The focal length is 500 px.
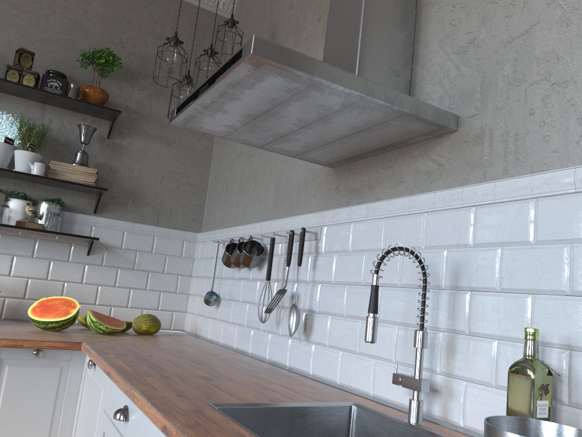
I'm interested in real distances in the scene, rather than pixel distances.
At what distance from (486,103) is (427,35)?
435 mm

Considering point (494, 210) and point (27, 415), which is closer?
point (494, 210)

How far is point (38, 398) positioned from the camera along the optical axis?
7.16ft

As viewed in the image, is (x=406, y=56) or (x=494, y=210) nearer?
(x=494, y=210)

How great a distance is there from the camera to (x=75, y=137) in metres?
3.13

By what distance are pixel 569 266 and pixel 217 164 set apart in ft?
8.80

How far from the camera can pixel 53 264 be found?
2971 mm

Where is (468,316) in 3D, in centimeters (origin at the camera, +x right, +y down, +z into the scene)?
(42, 27, 137)

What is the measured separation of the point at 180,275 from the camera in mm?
3365

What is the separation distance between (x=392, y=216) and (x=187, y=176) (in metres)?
2.12

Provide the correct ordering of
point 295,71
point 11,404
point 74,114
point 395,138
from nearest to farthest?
1. point 295,71
2. point 395,138
3. point 11,404
4. point 74,114

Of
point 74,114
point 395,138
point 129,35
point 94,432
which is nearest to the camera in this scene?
point 395,138

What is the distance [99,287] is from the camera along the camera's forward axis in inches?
122

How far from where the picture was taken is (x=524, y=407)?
1.05 metres

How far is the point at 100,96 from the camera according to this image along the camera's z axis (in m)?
3.05

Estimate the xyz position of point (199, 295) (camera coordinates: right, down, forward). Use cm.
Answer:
(-72, 49, 321)

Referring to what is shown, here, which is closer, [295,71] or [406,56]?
[295,71]

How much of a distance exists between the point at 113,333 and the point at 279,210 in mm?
1094

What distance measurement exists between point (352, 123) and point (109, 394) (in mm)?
1232

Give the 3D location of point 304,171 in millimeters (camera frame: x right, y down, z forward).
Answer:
(-37, -223, 2389)

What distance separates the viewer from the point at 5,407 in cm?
212

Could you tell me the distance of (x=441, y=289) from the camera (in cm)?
147

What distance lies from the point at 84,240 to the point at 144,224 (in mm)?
388
